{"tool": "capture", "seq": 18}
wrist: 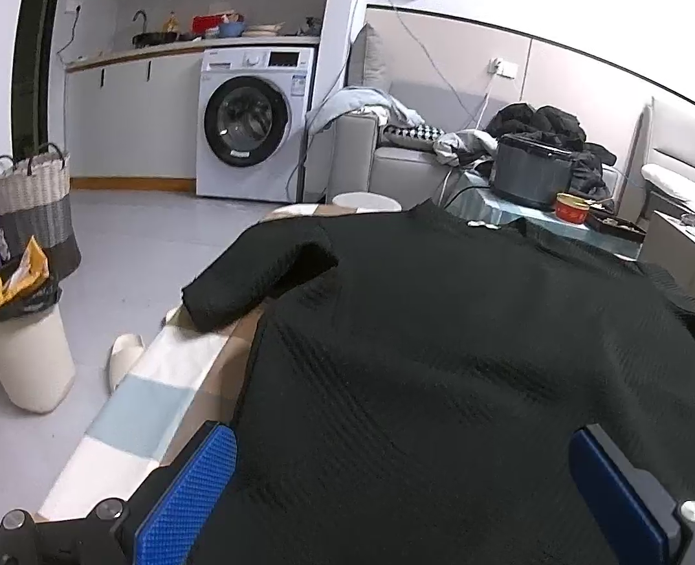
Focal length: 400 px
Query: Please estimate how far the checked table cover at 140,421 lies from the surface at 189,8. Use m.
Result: 3.31 m
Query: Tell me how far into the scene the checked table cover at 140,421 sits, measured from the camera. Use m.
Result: 0.25 m
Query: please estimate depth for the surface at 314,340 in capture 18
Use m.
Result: 0.30 m
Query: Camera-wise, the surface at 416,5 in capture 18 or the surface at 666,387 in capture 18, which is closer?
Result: the surface at 666,387 in capture 18
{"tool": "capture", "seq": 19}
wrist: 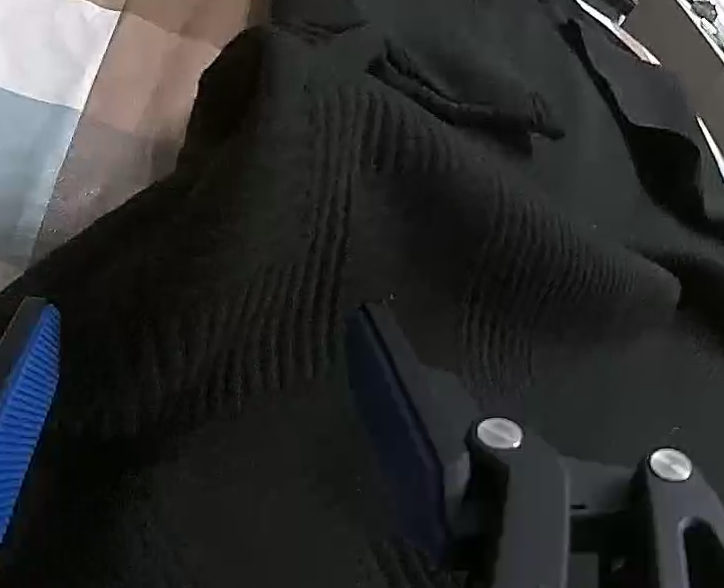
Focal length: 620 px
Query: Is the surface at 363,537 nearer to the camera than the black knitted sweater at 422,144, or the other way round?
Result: the surface at 363,537
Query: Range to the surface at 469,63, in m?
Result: 0.32 m
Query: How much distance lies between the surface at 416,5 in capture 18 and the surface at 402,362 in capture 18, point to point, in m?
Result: 2.78 m
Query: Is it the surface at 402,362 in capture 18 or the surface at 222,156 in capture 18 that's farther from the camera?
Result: the surface at 222,156 in capture 18
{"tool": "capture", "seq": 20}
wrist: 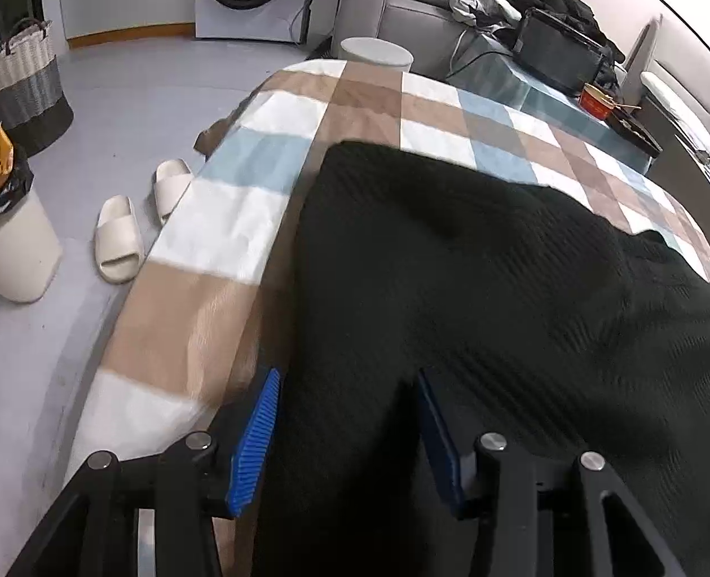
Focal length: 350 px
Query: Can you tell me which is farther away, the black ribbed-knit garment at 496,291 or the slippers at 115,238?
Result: the slippers
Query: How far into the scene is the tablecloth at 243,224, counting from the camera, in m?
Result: 0.20 m
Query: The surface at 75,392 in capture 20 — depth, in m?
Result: 0.53 m
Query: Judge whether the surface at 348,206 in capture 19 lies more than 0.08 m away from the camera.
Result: yes
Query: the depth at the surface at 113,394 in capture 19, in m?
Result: 0.13 m
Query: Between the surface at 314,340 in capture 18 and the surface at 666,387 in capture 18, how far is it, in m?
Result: 0.33 m
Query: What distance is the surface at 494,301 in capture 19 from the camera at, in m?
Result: 0.21 m
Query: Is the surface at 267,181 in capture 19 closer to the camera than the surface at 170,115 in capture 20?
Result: yes
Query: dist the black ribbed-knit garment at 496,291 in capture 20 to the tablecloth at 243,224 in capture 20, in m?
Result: 0.15 m
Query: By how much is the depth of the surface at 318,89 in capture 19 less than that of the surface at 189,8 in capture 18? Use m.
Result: 2.22 m
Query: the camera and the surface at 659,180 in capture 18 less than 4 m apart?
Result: yes
